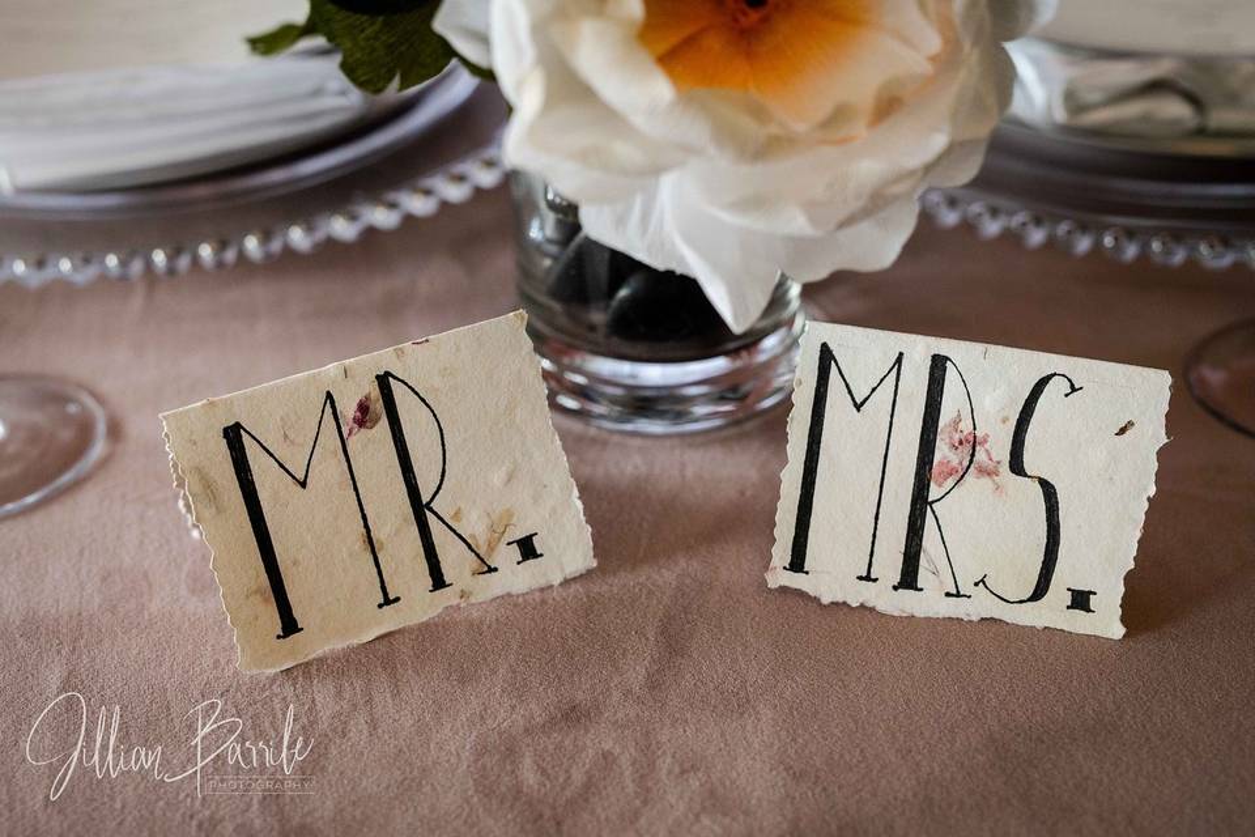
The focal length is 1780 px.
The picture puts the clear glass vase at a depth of 0.529 metres.
